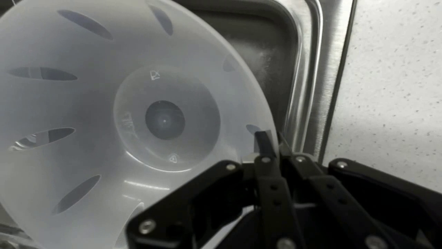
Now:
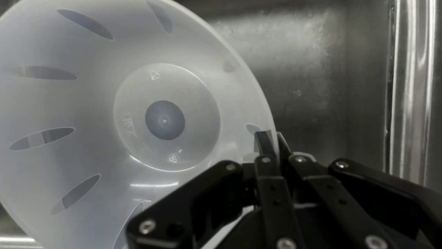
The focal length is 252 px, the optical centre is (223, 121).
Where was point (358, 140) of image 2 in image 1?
hidden
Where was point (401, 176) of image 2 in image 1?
hidden
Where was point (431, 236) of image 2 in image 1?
on the gripper
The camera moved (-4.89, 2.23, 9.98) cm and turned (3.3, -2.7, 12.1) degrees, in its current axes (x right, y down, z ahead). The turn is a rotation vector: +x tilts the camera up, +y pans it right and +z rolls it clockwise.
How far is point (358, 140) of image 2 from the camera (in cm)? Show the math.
Match in image 1: hidden, so can't triangulate
Depth by eye ≈ 34.0 cm
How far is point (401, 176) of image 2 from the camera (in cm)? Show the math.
Match in image 1: hidden, so can't triangulate
Depth by eye ≈ 22.7 cm
